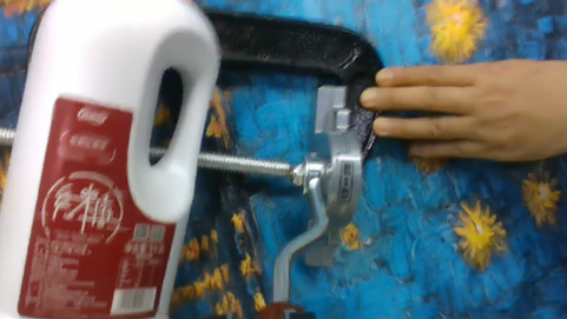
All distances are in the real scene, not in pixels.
> Based on this photo, what's the distance between the spot at (186, 22) and the spot at (564, 284)?
40.5 cm
> depth from camera for the spot at (547, 6)
49.5 cm
> If you measured straight from the spot at (300, 17) to the spot at (171, 279) with a ruler, what would you get?
24.2 cm
> How far away does the spot at (347, 46) sit from the point where this was shot?
45.1 cm
> In the actual world, the spot at (347, 46) is how far from the spot at (547, 6)?
19.5 cm
